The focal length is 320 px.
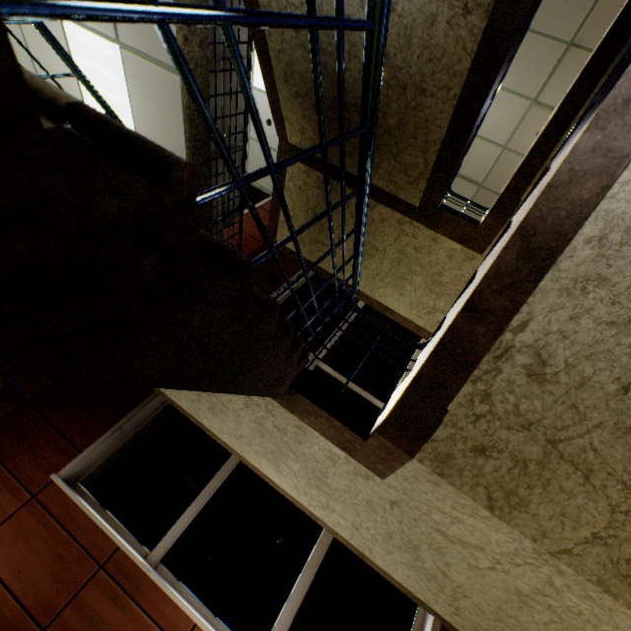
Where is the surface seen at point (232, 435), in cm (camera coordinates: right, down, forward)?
(-89, 129, 342)

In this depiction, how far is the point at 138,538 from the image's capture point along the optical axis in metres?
3.28

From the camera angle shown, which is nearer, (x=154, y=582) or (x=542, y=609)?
(x=542, y=609)

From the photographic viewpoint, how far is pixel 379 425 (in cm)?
186

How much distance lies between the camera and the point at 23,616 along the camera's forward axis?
2.67m

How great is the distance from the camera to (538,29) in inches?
254

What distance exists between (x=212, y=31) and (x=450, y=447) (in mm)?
4596

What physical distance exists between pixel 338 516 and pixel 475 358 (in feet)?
7.47

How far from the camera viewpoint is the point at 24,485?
3.22 meters

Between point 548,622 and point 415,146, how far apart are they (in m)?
4.19

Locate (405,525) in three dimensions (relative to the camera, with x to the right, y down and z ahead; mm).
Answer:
(672, 1575, 2382)

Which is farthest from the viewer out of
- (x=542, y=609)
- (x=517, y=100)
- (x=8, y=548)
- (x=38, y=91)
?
(x=517, y=100)

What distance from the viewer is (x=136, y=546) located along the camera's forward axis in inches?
127

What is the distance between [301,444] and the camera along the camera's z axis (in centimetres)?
256

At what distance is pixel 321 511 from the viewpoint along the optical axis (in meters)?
3.24

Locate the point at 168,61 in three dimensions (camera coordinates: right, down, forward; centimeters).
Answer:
(-150, -259, 325)

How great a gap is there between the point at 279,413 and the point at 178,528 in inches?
82.5

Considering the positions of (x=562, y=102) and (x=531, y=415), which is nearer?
(x=531, y=415)

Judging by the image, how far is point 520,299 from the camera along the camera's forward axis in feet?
5.10

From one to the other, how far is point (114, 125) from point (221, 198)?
16.4 feet

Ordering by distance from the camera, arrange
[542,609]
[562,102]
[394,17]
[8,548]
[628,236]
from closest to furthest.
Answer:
1. [628,236]
2. [542,609]
3. [394,17]
4. [8,548]
5. [562,102]

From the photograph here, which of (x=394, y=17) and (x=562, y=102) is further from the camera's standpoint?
(x=562, y=102)

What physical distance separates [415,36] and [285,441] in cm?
356
